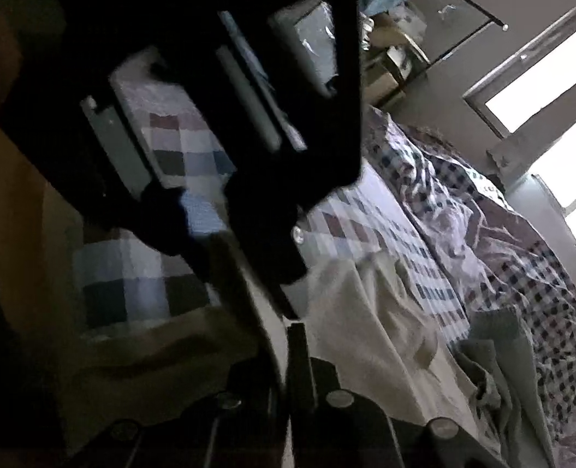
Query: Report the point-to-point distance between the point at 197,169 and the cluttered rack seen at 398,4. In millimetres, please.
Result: 1774 millimeters
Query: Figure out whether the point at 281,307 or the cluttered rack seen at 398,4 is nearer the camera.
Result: the point at 281,307
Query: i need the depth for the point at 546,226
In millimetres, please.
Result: 1136 millimeters
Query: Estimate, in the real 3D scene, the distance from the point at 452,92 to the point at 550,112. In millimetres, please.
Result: 534 millimeters
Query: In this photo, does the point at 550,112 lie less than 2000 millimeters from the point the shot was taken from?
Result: yep
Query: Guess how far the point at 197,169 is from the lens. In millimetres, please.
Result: 229 millimeters
